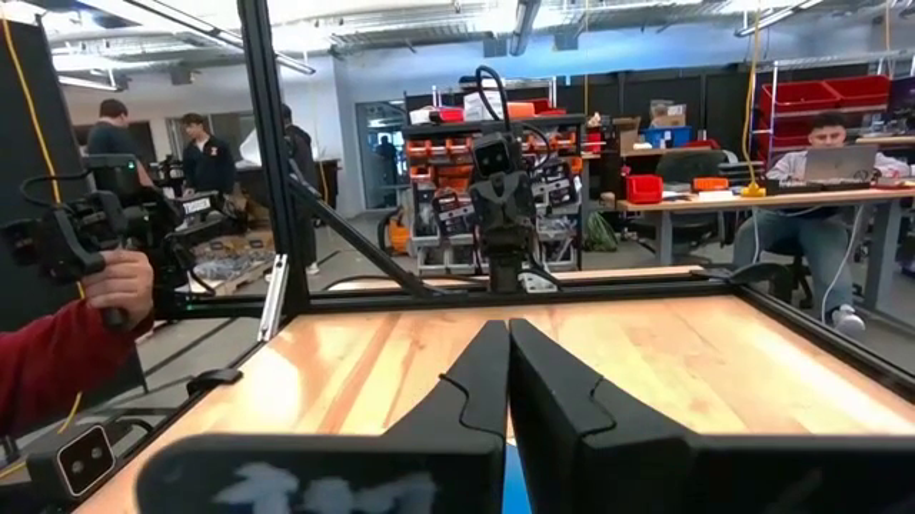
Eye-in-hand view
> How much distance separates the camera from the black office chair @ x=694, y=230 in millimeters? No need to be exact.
3164 mm
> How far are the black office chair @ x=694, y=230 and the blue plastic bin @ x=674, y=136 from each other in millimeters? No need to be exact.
999 mm
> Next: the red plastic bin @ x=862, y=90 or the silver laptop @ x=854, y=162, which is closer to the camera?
the silver laptop
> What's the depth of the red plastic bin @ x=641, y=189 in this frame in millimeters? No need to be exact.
2278 mm
